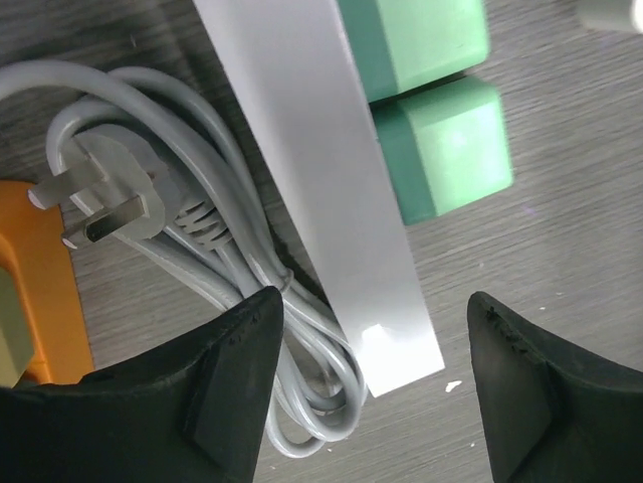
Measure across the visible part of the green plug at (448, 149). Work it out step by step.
Physical size ≈ 4.2 cm
Edge pixels: (429, 90), (466, 203)
Apparent size = √((466 − 429)² + (203 − 90)²) = 119 px
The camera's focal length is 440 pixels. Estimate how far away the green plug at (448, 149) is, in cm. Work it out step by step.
Depth = focal length × physical size ÷ apparent size = 440 × 4.2 ÷ 119 = 15.5 cm
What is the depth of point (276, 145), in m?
0.113
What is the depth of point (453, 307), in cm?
22.1
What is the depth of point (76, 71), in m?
0.120
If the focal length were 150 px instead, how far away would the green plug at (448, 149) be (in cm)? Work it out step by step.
Depth = focal length × physical size ÷ apparent size = 150 × 4.2 ÷ 119 = 5.3 cm
